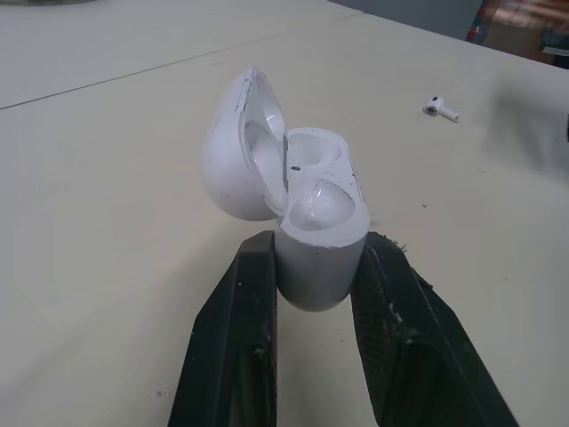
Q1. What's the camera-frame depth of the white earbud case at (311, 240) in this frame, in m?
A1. I'd say 0.072m.

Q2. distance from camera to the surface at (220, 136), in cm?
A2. About 7.5cm.

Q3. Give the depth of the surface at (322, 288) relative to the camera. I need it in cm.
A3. Depth: 7.9cm.

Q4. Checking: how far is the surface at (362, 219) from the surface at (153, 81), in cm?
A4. Looks like 24.1cm.

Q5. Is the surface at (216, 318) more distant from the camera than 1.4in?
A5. yes

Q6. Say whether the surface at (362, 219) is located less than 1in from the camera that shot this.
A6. no

